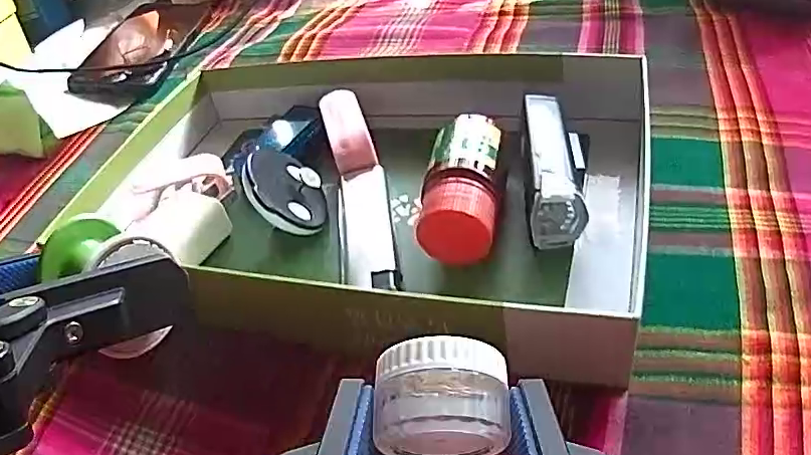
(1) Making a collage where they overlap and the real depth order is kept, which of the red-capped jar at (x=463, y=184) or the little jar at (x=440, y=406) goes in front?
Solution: the little jar
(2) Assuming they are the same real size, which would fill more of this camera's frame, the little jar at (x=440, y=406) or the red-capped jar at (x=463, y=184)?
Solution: the little jar
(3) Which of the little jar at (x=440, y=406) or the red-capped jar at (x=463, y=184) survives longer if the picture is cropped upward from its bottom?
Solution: the red-capped jar
